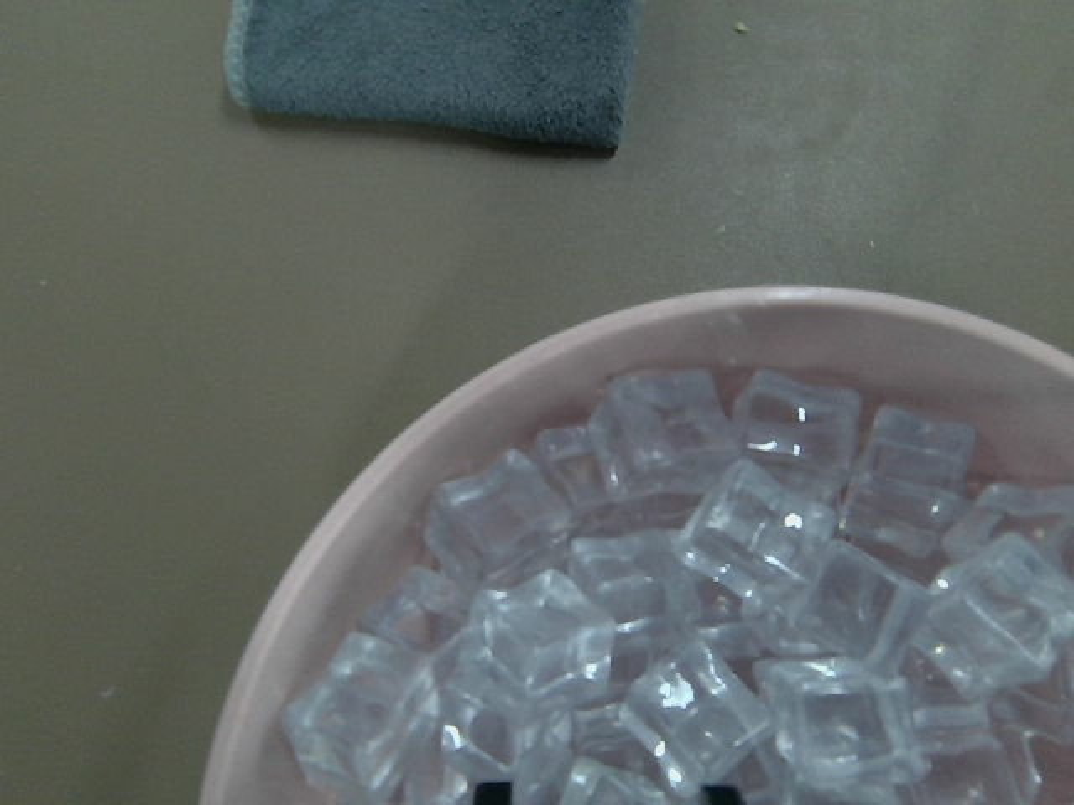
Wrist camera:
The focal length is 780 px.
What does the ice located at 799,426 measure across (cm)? Looks like 2.6 centimeters.
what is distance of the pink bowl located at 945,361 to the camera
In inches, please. Maybe 5.7 inches.
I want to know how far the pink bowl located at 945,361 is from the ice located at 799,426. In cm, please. Somewhere around 3.1 centimeters.
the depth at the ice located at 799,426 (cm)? Maybe 16.4 centimeters.
